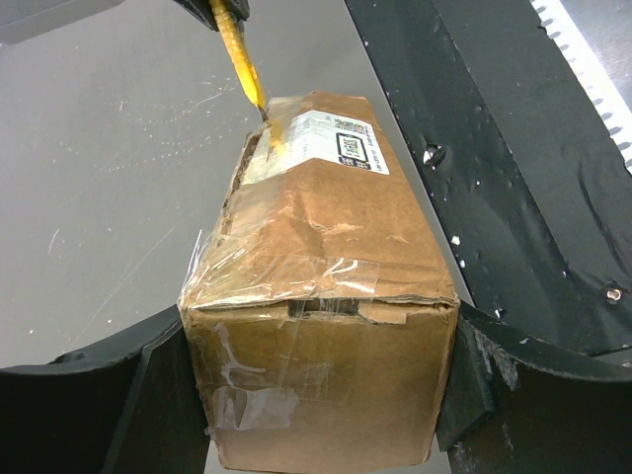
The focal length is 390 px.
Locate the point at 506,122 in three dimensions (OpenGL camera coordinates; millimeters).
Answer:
(127, 79, -264)

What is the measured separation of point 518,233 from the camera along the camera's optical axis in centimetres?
25.5

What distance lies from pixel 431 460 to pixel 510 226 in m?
0.173

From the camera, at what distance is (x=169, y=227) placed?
432mm

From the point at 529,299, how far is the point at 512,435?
0.668ft

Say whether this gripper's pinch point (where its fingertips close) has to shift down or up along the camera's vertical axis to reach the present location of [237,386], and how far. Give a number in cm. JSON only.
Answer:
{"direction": "down", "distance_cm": 2.1}

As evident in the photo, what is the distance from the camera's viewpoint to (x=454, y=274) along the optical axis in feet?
0.908

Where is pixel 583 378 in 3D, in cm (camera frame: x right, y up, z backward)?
(3.5, -1.9, -5.1)

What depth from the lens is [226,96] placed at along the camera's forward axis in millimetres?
408

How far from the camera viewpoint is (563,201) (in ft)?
0.793

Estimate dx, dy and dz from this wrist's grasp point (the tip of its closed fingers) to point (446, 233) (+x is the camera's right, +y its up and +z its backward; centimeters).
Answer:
(9.1, 2.2, -13.2)

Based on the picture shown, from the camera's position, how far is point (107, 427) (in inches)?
2.59

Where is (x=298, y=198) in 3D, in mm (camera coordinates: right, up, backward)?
(-7, 13, -128)

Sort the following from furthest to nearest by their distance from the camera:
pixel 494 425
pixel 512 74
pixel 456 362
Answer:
pixel 512 74 → pixel 456 362 → pixel 494 425

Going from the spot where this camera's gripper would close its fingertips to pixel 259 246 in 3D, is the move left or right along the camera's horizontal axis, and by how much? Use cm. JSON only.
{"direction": "left", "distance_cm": 1.8}

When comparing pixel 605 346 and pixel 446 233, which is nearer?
pixel 605 346

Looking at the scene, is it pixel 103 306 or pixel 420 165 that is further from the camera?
pixel 103 306

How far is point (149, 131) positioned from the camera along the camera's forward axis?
467 millimetres

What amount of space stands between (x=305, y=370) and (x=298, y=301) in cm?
2.1

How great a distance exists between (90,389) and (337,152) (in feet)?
0.418

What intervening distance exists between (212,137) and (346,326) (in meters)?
0.363

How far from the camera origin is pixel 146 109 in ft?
1.557

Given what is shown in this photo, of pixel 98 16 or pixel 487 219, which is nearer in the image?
pixel 487 219

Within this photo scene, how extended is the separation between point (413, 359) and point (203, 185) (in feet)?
1.171

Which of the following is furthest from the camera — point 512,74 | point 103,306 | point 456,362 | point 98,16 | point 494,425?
point 98,16

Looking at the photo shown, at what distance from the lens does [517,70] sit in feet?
0.861

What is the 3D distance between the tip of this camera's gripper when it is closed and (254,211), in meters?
0.042
